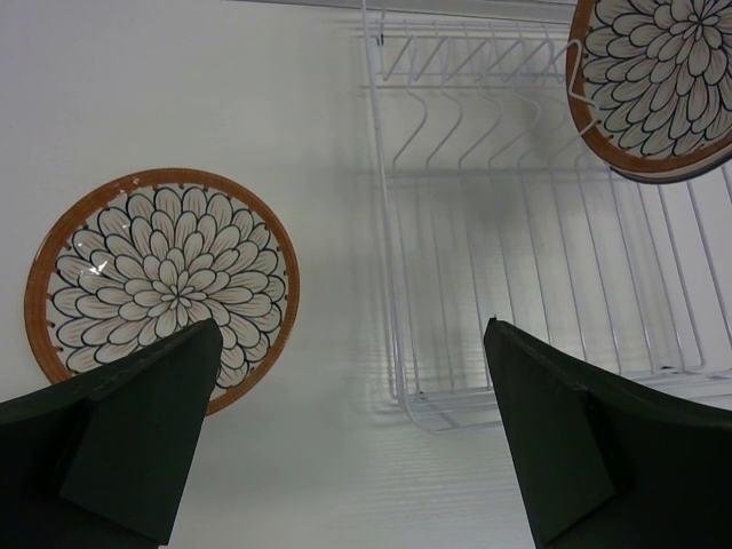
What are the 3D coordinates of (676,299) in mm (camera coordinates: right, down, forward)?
(295, 23, 427)

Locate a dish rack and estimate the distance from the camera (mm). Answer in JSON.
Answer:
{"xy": [458, 229], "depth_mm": 420}

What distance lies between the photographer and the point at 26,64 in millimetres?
413

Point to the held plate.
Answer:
[658,80]

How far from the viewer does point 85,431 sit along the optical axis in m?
0.080

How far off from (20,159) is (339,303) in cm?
30.7

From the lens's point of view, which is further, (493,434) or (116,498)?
(493,434)

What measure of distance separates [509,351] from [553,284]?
0.321 m

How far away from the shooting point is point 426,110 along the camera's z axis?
44.4 centimetres

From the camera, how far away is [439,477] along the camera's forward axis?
359 millimetres

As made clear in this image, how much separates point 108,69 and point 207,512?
40.4 centimetres

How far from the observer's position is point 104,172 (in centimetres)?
39.4

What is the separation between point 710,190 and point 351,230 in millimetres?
382

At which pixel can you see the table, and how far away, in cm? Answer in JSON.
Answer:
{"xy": [172, 92], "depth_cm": 42.2}

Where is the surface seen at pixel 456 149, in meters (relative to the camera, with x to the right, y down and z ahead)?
(0.086, -0.125, 0.443)

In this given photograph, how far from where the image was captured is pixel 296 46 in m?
0.452

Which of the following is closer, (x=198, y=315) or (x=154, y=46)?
(x=198, y=315)

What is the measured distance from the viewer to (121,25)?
0.434 m

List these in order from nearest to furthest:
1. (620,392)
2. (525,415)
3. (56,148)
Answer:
(620,392), (525,415), (56,148)

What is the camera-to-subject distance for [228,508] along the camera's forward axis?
1.102 feet
